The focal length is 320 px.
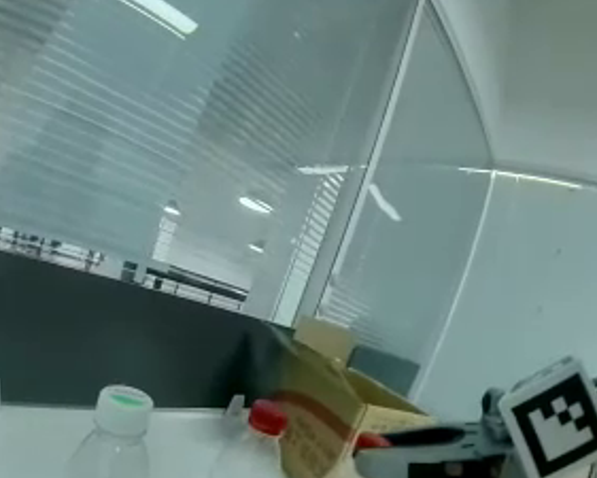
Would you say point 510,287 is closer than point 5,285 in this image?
No

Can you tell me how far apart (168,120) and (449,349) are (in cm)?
186.7

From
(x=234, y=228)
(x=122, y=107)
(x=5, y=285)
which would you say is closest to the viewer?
(x=5, y=285)

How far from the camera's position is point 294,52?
794mm

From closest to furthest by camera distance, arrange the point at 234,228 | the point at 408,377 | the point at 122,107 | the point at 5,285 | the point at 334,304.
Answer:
1. the point at 5,285
2. the point at 122,107
3. the point at 234,228
4. the point at 334,304
5. the point at 408,377

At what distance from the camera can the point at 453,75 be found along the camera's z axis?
1478 mm

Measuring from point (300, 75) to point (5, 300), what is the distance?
31.24 inches

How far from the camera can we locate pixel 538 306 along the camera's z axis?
1.61 metres

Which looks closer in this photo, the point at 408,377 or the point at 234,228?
the point at 234,228

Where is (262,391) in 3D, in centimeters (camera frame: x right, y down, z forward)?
(-8.9, 39.5, 76.3)

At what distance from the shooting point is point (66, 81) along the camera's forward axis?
458 mm

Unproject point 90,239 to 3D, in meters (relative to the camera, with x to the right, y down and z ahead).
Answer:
(-0.365, -0.019, 0.510)

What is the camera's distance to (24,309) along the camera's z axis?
36.9cm

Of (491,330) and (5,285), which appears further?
(491,330)

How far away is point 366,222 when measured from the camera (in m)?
1.07

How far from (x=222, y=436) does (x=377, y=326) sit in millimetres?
831

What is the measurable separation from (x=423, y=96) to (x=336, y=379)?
47.18 inches

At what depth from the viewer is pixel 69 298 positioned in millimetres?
422

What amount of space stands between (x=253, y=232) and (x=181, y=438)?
49.2cm

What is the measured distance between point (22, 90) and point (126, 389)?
0.53 m

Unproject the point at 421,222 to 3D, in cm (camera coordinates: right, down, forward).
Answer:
(51.8, -8.6, 138.1)

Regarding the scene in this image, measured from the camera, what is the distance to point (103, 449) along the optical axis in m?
0.13

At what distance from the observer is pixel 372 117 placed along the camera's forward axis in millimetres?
1049
